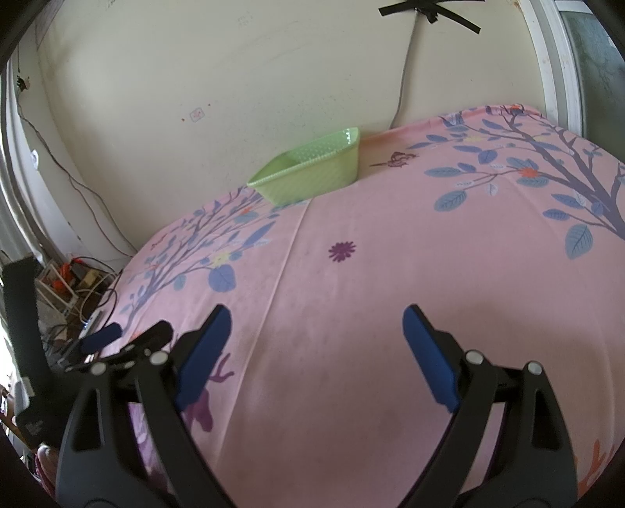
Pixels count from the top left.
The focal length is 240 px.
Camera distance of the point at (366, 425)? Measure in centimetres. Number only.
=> 9.7
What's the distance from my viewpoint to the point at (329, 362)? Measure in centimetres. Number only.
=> 13.5
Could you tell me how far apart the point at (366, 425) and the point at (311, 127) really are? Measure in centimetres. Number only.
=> 46.0
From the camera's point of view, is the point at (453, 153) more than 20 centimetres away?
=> yes
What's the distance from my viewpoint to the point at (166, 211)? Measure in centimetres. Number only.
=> 58.9
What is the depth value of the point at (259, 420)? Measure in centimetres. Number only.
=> 11.8
